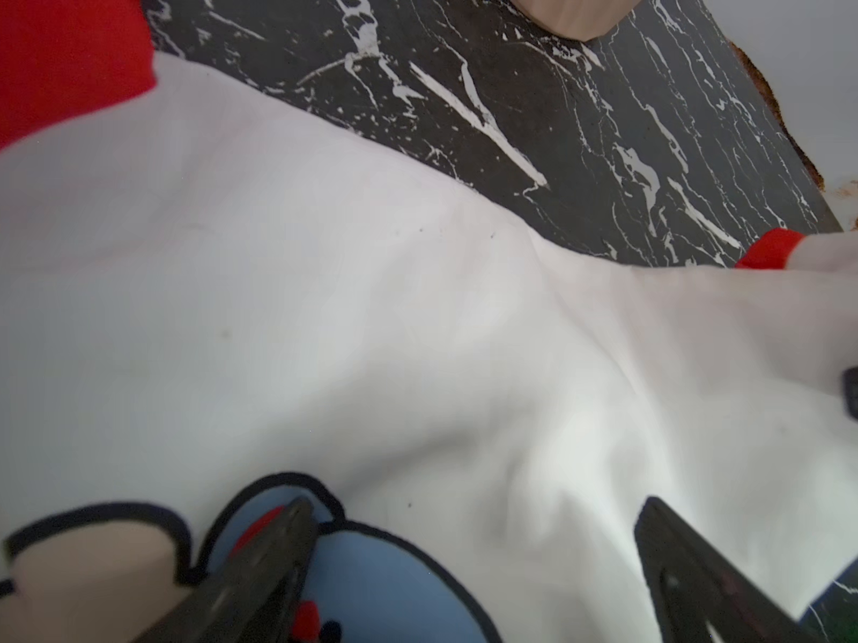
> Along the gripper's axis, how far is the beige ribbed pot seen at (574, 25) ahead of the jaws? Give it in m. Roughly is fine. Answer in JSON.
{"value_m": 0.19}
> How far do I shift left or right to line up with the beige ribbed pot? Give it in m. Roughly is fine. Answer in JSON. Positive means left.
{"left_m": -0.05}
